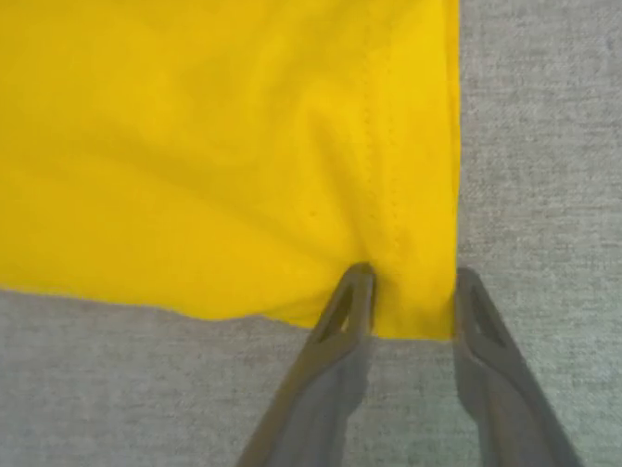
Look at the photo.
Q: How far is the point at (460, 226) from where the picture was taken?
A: approximately 9.6 cm
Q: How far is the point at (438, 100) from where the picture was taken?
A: approximately 9.2 cm
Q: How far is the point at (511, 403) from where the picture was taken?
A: approximately 6.2 cm
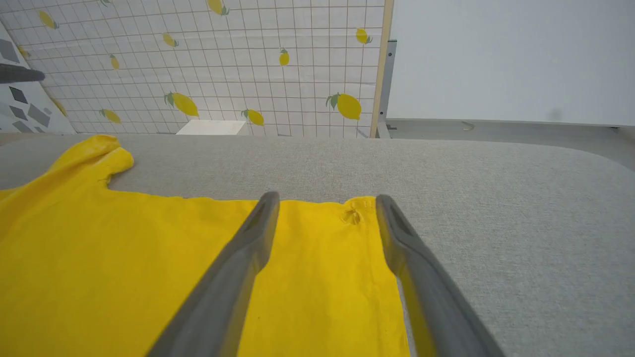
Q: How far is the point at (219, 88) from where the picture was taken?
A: approximately 83.5 cm
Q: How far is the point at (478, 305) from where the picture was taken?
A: approximately 16.6 cm
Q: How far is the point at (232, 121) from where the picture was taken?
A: approximately 90.5 cm
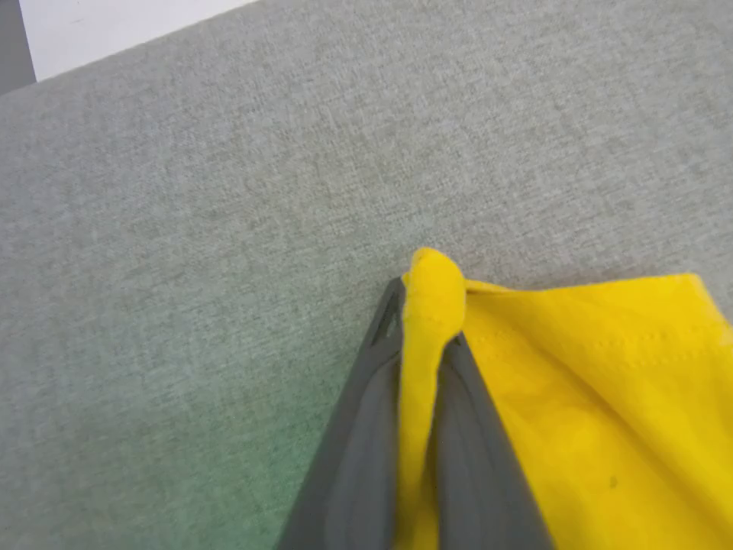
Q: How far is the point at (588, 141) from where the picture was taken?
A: approximately 8.9 cm
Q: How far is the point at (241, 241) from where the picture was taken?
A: approximately 9.6 cm
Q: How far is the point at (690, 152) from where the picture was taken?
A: approximately 8.6 cm
